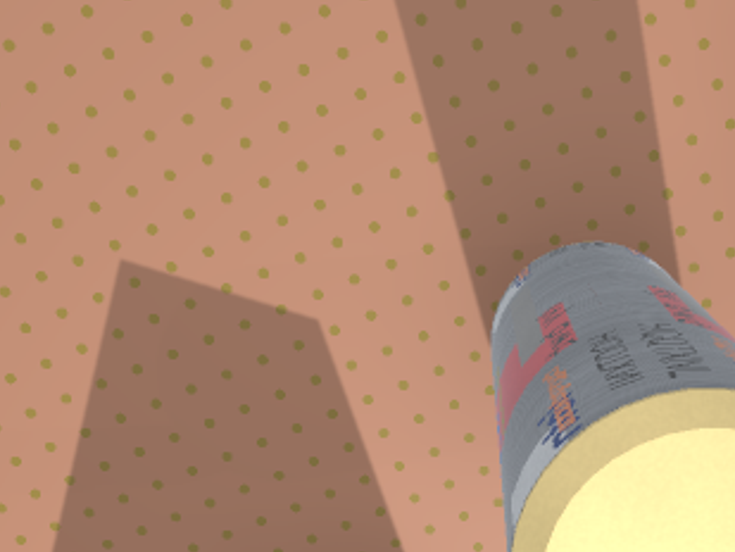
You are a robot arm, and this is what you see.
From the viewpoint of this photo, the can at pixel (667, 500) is 12.4 cm away.
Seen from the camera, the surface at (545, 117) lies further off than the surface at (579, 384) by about 10.2 cm.
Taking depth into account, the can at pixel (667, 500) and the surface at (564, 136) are 14.0 cm apart.
